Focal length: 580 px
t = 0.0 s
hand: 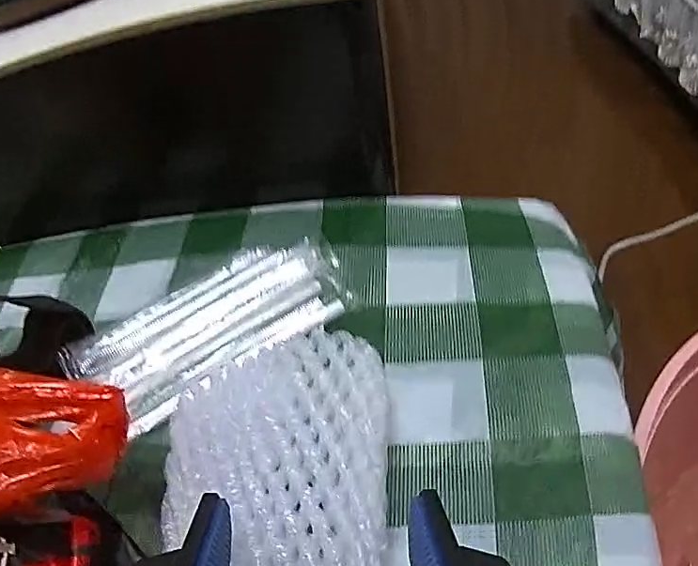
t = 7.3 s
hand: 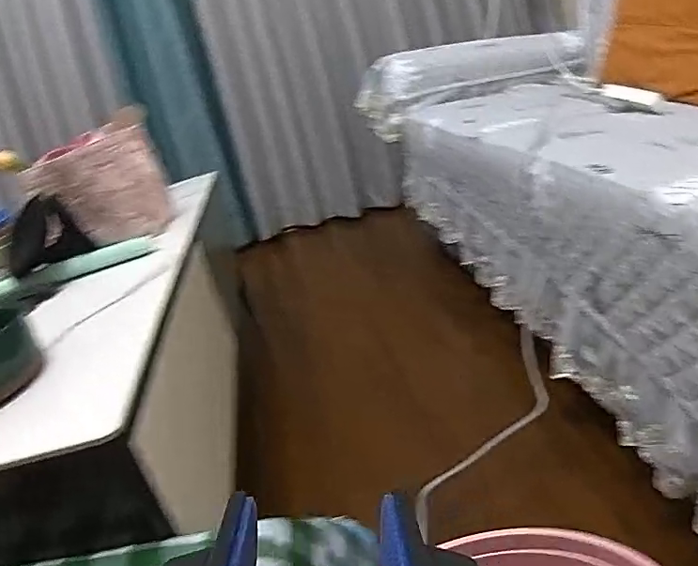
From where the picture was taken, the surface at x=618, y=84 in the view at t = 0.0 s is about 105.7 centimetres away.
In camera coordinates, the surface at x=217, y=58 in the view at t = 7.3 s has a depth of 198.7 centimetres.
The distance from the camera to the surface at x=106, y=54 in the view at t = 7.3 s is 190.5 centimetres.
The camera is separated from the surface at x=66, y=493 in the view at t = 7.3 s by 35.4 centimetres.
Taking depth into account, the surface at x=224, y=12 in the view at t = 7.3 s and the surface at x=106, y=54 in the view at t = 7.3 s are 46.2 centimetres apart.
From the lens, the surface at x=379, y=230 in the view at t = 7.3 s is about 206.7 centimetres away.
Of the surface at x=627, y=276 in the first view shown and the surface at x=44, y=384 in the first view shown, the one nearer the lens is the surface at x=44, y=384 in the first view shown.
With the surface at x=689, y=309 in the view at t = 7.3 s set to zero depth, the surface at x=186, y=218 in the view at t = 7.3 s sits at 42.5 centimetres.
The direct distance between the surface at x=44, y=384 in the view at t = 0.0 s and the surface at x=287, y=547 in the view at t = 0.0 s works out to 7.8 centimetres.
